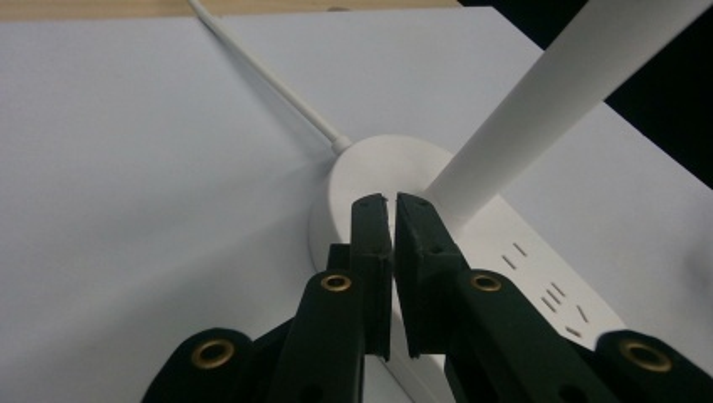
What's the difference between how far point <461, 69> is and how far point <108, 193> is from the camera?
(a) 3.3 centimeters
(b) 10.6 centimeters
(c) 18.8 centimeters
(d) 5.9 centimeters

(c)

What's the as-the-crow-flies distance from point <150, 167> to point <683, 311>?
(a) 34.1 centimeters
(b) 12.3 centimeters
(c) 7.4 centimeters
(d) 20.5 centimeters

(a)

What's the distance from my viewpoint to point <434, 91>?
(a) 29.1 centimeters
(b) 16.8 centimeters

(a)

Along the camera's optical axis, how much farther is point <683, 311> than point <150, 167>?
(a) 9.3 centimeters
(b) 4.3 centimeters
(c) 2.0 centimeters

(a)

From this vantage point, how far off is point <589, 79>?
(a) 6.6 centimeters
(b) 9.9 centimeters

(b)

